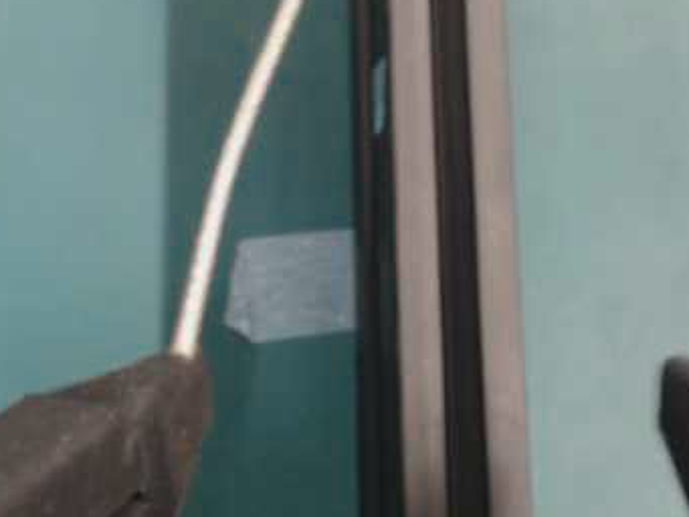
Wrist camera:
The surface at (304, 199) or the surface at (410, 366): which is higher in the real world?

The surface at (410, 366).

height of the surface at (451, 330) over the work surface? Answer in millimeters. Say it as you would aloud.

Thirty-one millimetres.

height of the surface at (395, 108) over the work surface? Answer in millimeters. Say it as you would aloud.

Thirty-five millimetres.

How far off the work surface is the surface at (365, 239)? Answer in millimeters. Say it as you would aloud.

Twenty-three millimetres.

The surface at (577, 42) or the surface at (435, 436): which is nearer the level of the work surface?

The surface at (577, 42).

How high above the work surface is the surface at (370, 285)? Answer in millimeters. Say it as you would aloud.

Twenty-five millimetres.

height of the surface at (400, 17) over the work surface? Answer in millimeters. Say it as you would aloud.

Thirty-six millimetres.

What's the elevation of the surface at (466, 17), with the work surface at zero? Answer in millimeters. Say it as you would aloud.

Thirty-seven millimetres.

